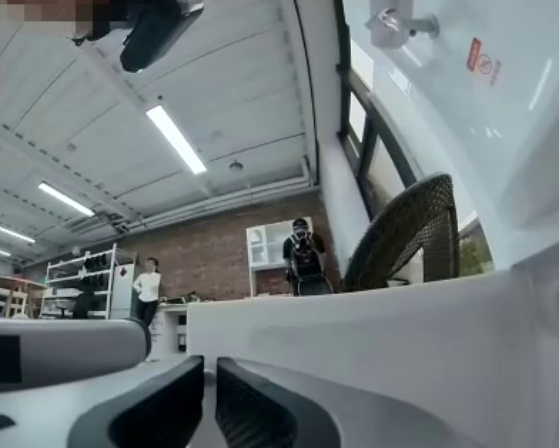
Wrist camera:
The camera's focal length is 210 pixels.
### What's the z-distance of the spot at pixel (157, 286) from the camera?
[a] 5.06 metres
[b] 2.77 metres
[b]

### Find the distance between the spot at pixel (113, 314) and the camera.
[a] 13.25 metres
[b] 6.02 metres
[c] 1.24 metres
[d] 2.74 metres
[d]

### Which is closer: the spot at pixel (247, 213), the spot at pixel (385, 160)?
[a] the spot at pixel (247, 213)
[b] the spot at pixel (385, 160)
[b]

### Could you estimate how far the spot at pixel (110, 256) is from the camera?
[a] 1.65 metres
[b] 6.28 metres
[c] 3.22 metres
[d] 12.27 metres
[c]

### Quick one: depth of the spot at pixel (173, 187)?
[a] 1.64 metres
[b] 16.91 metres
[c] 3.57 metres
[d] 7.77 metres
[c]

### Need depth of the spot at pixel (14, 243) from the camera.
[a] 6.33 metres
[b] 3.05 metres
[b]

